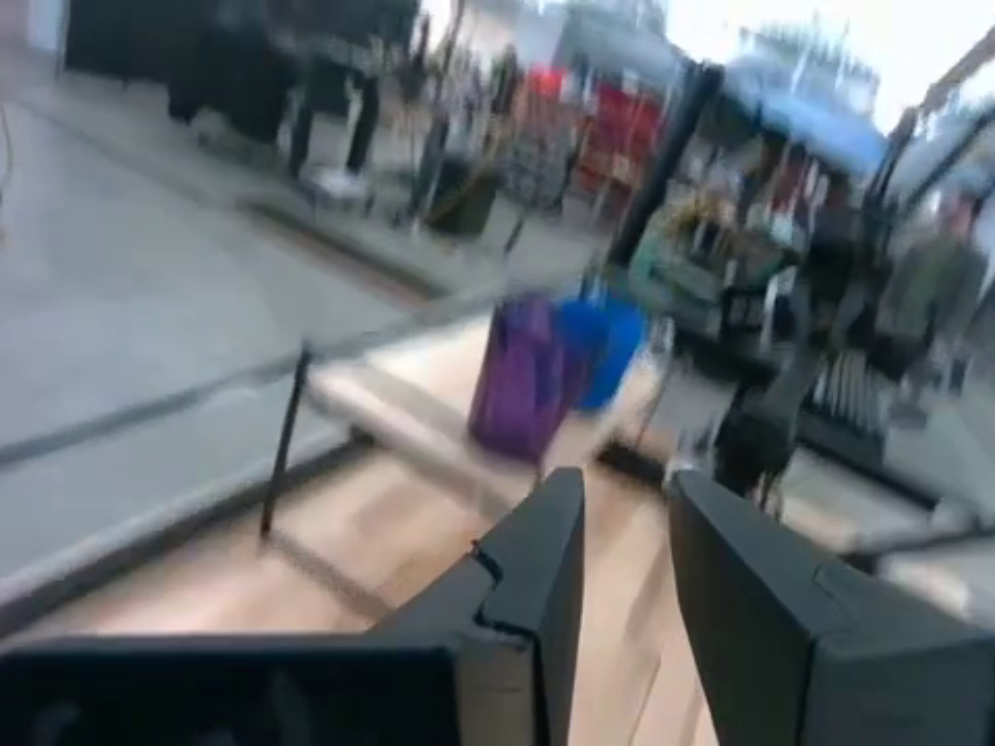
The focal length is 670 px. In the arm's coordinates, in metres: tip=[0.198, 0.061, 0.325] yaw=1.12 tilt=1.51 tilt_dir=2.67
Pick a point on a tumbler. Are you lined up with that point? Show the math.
Tumbler: at (517, 378)
Where the gripper would land if lowered vertically: below the picture
Offset right in the picture ~ 0.001 m
Offset up in the picture ~ 0.357 m
Picture right, in the arm's axes = (cos(yaw), sin(yaw)) = (cos(1.12), sin(1.12)) = (0.436, 0.900)
Picture up, in the arm's axes = (-sin(yaw), cos(yaw)) = (-0.900, 0.436)
Move = offset right * picture right + offset up * picture up = 0.001 * (0.436, 0.900) + 0.357 * (-0.900, 0.436) = (-0.321, 0.157) m
New position = tip + move = (0.198, 0.061) + (-0.321, 0.157) = (-0.123, 0.218) m
Distance to move = sqrt((-0.321)**2 + 0.157**2) = 0.357 m
Lined up (within 0.02 m)? 0.357 >= 0.02, so no
